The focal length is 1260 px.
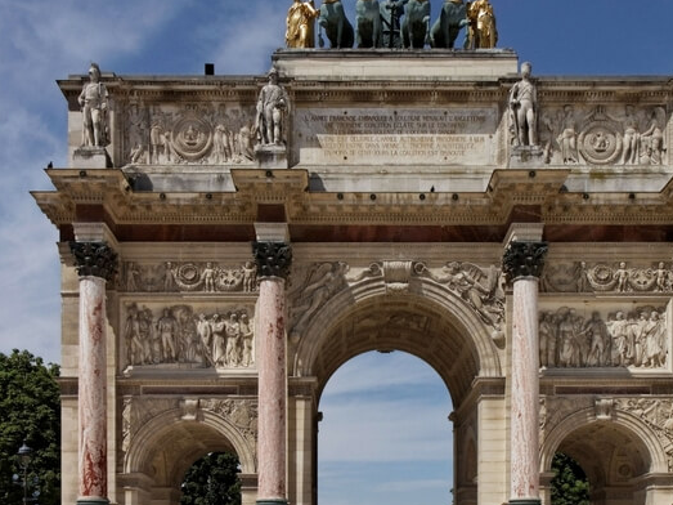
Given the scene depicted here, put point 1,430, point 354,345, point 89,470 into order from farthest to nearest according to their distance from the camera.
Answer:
point 1,430, point 354,345, point 89,470

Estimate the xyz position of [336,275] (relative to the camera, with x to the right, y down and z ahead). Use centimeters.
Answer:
(0, 55, 3106)

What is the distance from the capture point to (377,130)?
3159 cm

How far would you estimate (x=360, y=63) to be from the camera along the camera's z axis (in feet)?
105

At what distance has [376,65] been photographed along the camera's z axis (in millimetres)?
32024

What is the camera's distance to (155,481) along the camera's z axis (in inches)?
1288

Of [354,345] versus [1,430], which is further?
[1,430]

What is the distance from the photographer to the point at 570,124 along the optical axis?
3133 cm

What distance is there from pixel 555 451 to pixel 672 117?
28.6ft

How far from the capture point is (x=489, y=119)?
31433mm

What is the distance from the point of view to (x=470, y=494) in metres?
33.2

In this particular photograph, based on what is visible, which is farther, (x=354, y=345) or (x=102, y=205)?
(x=354, y=345)

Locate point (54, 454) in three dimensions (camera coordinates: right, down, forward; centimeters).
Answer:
(-1258, 900, 5675)

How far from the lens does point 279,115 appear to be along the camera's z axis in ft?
99.5

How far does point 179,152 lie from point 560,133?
9484 mm

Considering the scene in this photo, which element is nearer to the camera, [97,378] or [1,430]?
[97,378]

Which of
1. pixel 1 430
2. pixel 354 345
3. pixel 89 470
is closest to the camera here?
pixel 89 470

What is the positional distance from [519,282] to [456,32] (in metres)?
7.21

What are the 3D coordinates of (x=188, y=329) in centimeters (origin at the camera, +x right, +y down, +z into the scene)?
(-362, 187, 3102)

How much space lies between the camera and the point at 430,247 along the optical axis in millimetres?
31051

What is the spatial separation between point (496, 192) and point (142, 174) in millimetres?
8686

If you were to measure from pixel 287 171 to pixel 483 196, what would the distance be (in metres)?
4.81

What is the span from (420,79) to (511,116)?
2.58 m
